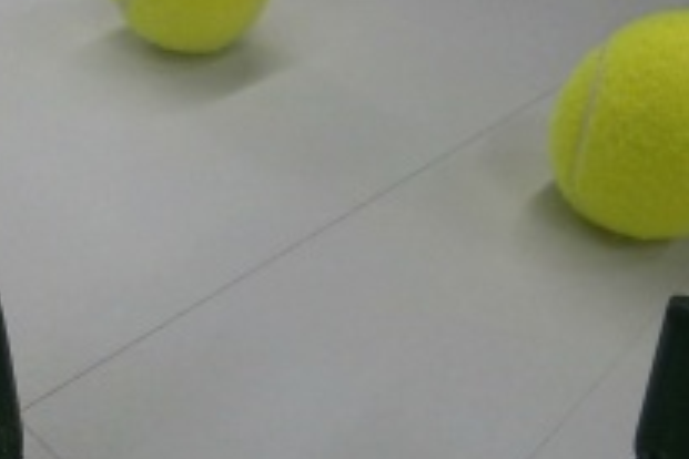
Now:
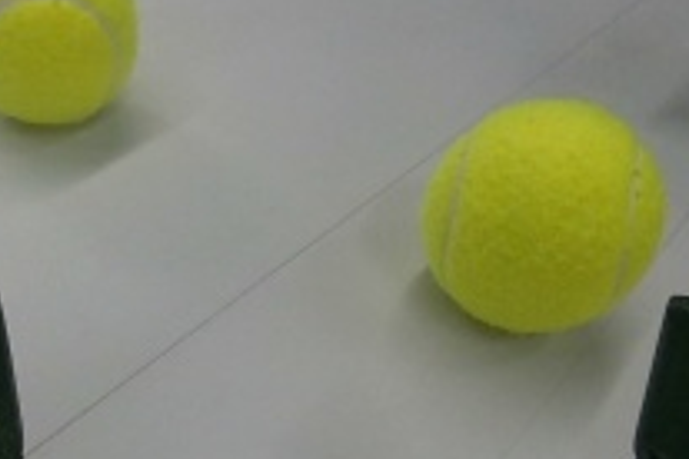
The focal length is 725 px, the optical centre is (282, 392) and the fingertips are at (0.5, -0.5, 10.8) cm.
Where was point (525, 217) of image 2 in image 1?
[665, 108]
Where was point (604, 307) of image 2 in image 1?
out of view
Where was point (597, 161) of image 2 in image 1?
out of view
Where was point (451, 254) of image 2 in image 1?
[583, 153]
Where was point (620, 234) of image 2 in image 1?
out of view
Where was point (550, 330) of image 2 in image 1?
[676, 234]
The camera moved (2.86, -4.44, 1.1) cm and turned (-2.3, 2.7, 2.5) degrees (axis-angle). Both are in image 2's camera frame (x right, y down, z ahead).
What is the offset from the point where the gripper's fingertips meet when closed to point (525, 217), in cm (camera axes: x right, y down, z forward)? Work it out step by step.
In image 1: (665, 108)
Lens distortion: small
With the camera's turn undone = (665, 108) rotated by (2.3, -2.7, -2.5) degrees = (615, 65)
Shift in y = 65 - 217 = -152 px
Pixels from centre = 65 - 392 = -327 px
Depth = (focal length * move down - pixels from centre * move ahead) / shift = (725 * (-4.44) - (-327) * 1.1) / (-152) = (-3219 - (-359.7)) / (-152) = -2859.3 / (-152) = 18.8 cm
Right of the camera = (x - centre x) * depth / focal length = (525 - 282) * 18.8 / 725 = 6.3 cm
Down from the camera = (y - centre y) * depth / focal length = (217 - 392) * 18.8 / 725 = -4.5 cm
From the fingertips = (right, down, depth) - fingertips = (6.3, -4.5, 18.8) - (0.5, -0.5, 10.8) = (5.8, -4.0, 8.0) cm
Would the fingertips close on that exact spot? no
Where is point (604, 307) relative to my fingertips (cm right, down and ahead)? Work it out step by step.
In image 1: out of view, so can't triangulate
Depth by eye ~ 20.3 cm
Right of the camera = (x - centre x) * depth / focal length = (604 - 282) * 20.3 / 725 = 9.0 cm
Down from the camera = (y - centre y) * depth / focal length = (307 - 392) * 20.3 / 725 = -2.4 cm
From the fingertips = (right, down, depth) - fingertips = (9.0, -2.4, 20.3) - (0.5, -0.5, 10.8) = (8.5, -1.9, 9.5) cm
Would the fingertips close on that exact spot? no
